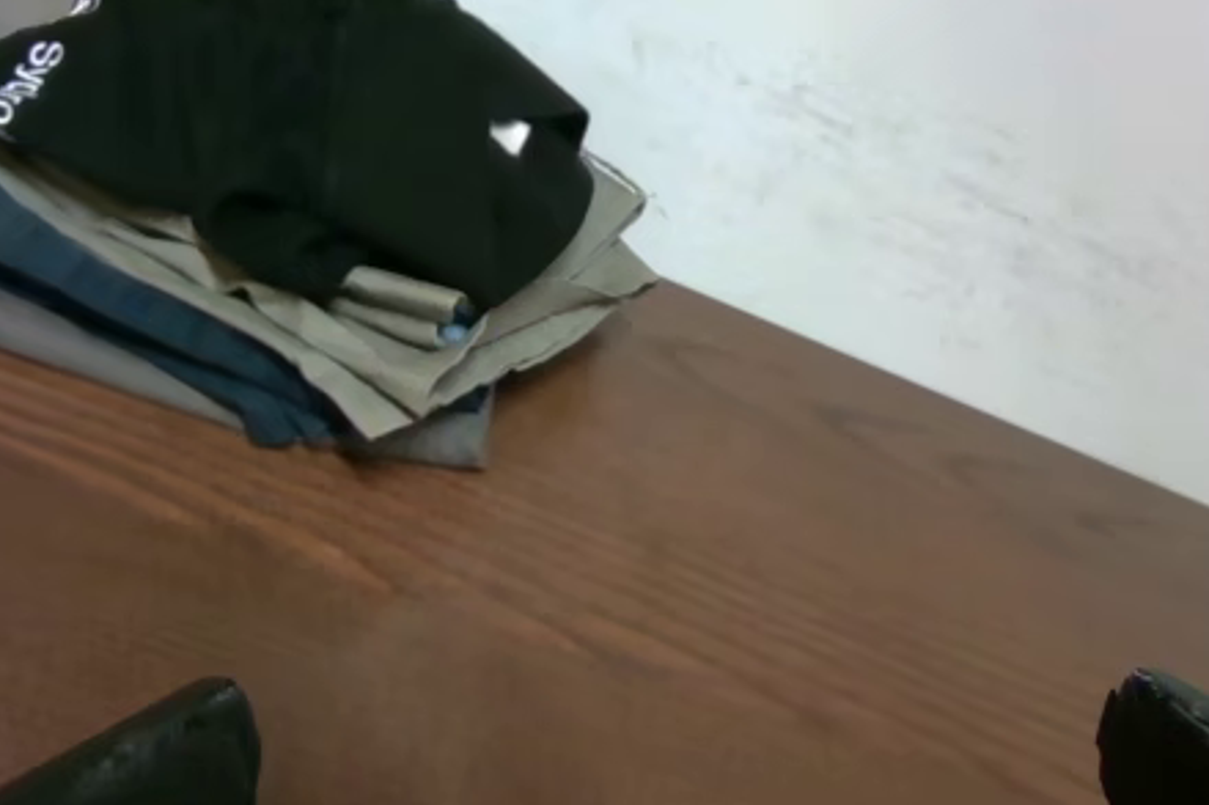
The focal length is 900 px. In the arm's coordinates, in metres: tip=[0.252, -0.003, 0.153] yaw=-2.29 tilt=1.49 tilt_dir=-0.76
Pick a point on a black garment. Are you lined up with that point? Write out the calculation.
Black garment: pixel (265, 86)
Spot straight below the gripper: below the picture
Offset right in the picture ~ -0.142 m
Offset up in the picture ~ 0.277 m
Picture right, in the arm's axes = (cos(yaw), sin(yaw)) = (cos(-2.29), sin(-2.29)) = (-0.659, -0.752)
Picture up, in the arm's axes = (-sin(yaw), cos(yaw)) = (0.752, -0.659)
Move = offset right * picture right + offset up * picture up = -0.142 * (-0.659, -0.752) + 0.277 * (0.752, -0.659) = (0.302, -0.076) m
Target = tip + move = (0.252, -0.003) + (0.302, -0.076) = (0.554, -0.079) m
Length of the move = sqrt(0.302**2 + (-0.076)**2) = 0.311 m
Lined up (within 0.02 m)? 0.311 >= 0.02, so no
